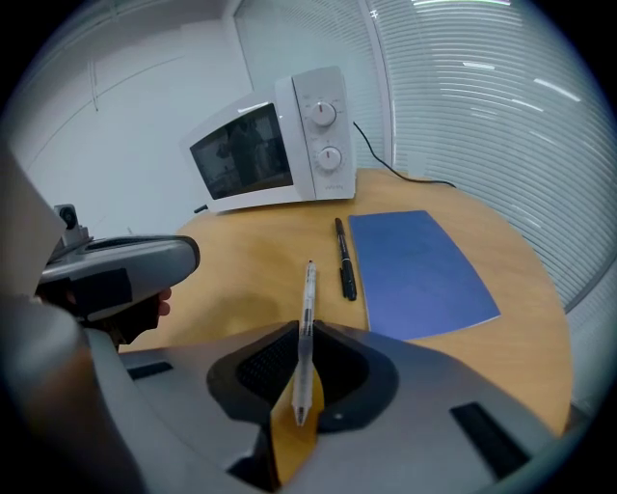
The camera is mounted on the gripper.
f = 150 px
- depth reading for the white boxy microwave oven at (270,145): 24 cm
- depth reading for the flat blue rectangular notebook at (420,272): 14 cm
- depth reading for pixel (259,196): 33 cm
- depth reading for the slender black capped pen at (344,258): 17 cm
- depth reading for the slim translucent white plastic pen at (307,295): 14 cm
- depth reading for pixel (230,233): 30 cm
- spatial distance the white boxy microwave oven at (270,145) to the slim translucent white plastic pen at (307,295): 27 cm
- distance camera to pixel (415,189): 31 cm
